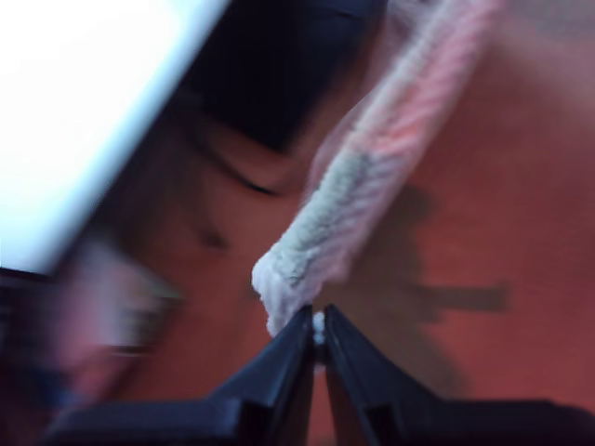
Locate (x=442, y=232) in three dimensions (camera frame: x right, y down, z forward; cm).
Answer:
(10.6, 0.4, 32.2)

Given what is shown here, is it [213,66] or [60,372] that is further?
[213,66]

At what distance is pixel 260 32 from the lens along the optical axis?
1.459ft

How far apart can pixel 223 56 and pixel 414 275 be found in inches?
12.40

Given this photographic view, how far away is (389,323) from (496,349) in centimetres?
7.5

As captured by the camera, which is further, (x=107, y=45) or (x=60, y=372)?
(x=60, y=372)

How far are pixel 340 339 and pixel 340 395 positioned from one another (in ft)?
0.043

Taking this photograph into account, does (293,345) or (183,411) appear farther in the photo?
(293,345)

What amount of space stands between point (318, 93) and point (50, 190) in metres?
0.238

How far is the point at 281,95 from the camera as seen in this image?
0.414 m

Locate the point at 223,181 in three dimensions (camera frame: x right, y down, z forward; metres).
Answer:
(-0.082, -0.047, 0.426)

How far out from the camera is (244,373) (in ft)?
0.298

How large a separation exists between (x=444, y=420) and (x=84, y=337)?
406 mm

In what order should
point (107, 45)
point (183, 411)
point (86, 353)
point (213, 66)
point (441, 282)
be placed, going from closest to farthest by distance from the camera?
point (183, 411)
point (107, 45)
point (441, 282)
point (86, 353)
point (213, 66)

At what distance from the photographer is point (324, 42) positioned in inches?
15.96

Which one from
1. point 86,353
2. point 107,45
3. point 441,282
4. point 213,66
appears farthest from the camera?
point 213,66

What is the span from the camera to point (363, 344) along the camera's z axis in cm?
10.3

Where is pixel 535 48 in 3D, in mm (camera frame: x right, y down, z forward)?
(178, -138, 326)

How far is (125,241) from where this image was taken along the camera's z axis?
0.465 meters

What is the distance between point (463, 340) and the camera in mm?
299

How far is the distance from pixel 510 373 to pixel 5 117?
361 mm

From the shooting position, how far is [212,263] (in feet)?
1.334

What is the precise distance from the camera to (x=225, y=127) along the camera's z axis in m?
0.441
